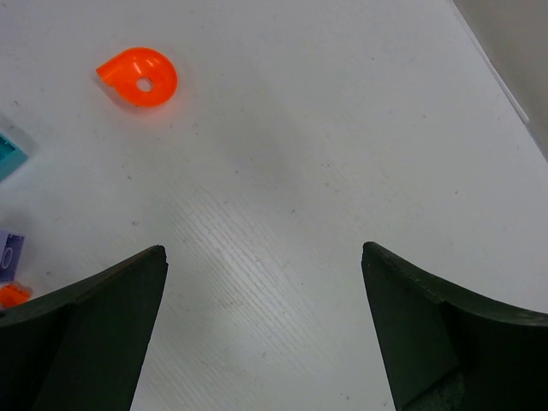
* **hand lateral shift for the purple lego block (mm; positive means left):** +161
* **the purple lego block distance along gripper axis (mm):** 39
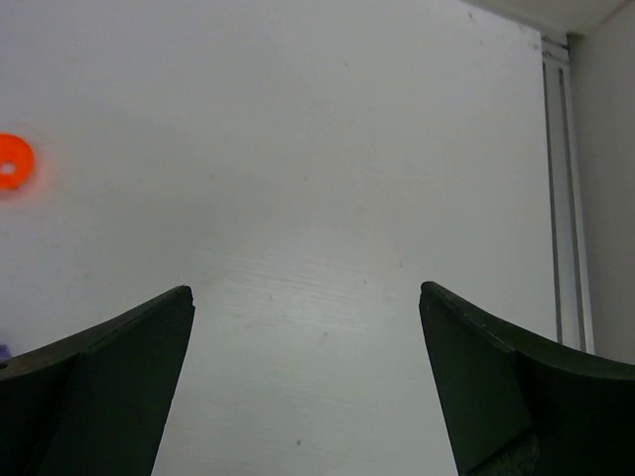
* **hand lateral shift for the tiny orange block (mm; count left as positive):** +226
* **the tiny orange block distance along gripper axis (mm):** 162
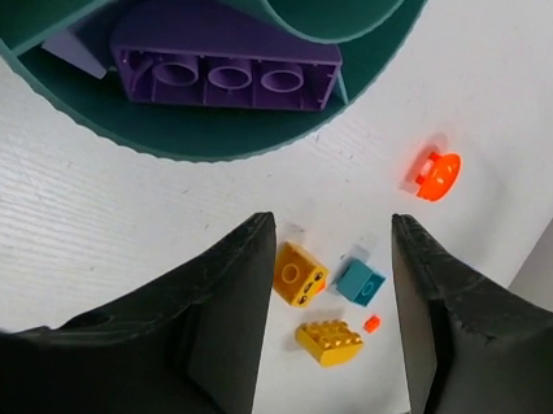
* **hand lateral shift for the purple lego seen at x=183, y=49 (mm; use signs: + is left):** +39
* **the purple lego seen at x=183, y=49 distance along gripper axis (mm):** 30
